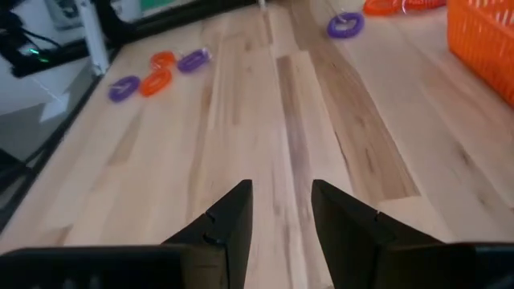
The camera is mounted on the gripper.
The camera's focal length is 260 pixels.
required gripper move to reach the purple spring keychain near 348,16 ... right by 11.0 cm, up by 9.6 cm and forward by 30.1 cm
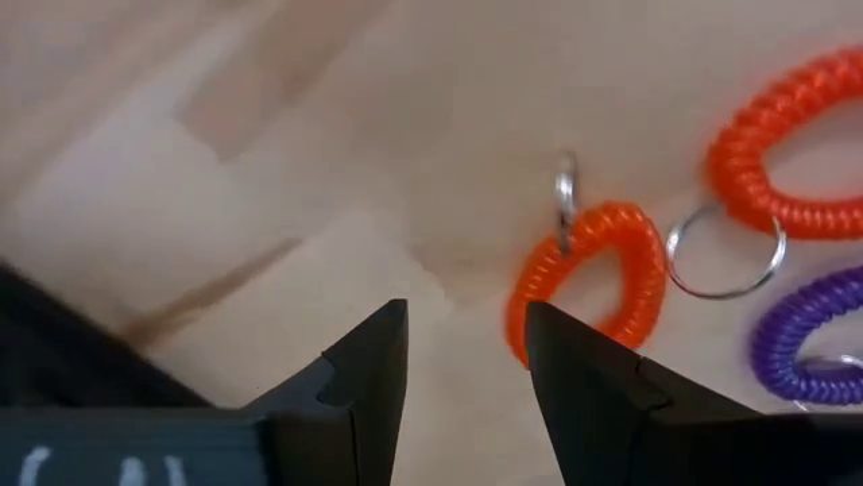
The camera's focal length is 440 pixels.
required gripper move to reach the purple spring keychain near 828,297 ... right by 10.0 cm, up by 0.1 cm and forward by 1.3 cm
